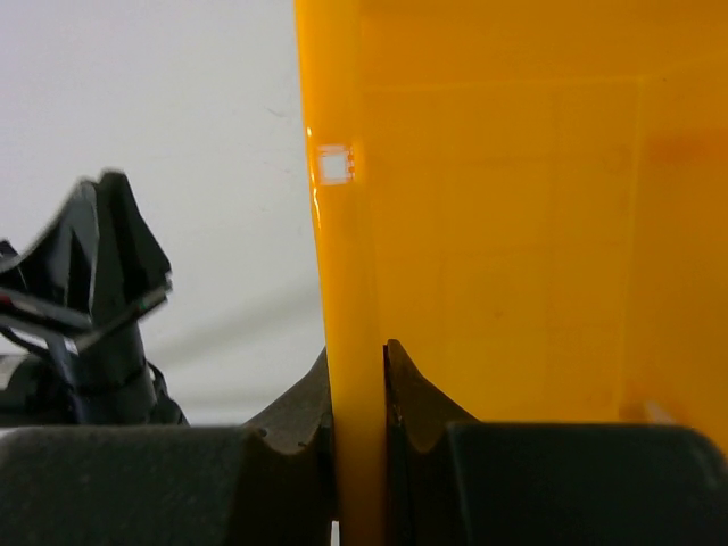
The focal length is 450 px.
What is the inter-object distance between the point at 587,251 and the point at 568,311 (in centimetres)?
2.7

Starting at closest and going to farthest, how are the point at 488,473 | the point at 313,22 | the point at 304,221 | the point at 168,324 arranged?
the point at 488,473 < the point at 313,22 < the point at 304,221 < the point at 168,324

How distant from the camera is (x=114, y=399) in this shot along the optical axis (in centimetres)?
31.9

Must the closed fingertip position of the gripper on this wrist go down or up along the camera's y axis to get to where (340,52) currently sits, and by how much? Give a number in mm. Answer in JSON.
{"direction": "up", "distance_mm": 61}

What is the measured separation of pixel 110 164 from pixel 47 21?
189mm

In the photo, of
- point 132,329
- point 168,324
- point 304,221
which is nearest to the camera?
point 132,329

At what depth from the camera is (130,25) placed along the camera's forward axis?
585 millimetres

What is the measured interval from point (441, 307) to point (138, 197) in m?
0.625

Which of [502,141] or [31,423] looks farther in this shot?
[31,423]

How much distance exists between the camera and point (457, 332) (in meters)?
0.195

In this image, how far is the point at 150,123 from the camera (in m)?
0.633

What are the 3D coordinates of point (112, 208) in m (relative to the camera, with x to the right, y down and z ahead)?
(-0.145, -0.038, 0.250)

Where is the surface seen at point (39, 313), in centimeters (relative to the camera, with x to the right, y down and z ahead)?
(-21.1, 2.4, 28.2)

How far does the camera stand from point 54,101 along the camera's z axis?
62.0 cm

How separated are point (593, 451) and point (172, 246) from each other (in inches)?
29.29

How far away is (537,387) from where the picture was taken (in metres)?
0.205

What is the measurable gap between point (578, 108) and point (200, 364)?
0.750 metres

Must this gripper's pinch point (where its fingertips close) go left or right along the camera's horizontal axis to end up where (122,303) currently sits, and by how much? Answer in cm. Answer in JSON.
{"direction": "left", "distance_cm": 15.2}

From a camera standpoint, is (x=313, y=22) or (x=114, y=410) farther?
(x=114, y=410)

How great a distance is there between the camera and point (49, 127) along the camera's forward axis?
0.633 m

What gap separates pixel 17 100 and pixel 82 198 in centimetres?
53.9

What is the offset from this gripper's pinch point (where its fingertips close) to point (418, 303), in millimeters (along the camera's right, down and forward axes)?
(23, -12, 43)

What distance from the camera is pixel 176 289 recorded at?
72.8 centimetres

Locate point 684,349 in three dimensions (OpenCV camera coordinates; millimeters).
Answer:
(134, 31, 188)

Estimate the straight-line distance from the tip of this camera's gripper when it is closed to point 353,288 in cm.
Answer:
7.1

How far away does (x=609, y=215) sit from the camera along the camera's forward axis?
19.3cm

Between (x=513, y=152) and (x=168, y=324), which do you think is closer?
(x=513, y=152)
